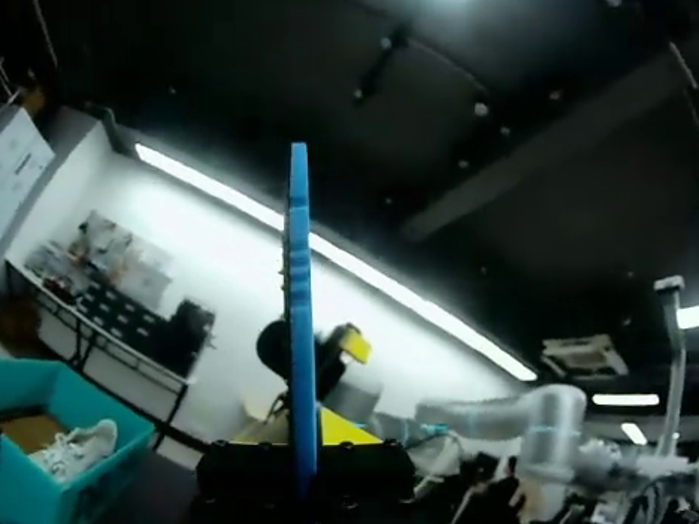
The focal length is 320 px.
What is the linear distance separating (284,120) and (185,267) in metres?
1.777

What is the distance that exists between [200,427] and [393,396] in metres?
2.145

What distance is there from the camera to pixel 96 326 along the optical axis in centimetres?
199.8

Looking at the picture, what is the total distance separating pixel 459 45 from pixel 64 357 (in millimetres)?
4361

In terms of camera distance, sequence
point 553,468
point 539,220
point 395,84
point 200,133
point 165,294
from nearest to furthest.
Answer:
point 553,468 → point 395,84 → point 165,294 → point 539,220 → point 200,133

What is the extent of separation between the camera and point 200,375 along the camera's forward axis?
2.644 metres

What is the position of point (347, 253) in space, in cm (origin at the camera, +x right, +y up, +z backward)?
(-2.2, 9.1, -320.5)

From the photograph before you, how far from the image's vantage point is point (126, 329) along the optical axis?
217.4cm

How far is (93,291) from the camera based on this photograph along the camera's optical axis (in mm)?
2124

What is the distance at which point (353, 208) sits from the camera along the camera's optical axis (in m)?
3.393

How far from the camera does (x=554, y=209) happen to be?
8.127 feet

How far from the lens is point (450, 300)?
11.940 ft

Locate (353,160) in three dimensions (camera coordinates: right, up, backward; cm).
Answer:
(5.4, 101.6, -304.7)

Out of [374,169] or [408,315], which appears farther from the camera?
[408,315]

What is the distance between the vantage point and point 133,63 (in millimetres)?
2389

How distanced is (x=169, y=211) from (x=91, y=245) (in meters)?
0.964

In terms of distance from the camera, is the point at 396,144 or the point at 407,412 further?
the point at 407,412

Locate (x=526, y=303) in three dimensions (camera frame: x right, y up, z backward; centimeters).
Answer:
(246.7, -51.1, -385.8)

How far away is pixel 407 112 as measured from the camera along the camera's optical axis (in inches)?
92.08

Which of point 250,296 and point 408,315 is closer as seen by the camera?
point 250,296

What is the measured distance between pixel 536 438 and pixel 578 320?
13.657ft

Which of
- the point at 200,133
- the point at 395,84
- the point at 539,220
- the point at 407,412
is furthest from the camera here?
the point at 407,412

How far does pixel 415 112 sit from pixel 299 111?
107.2 cm
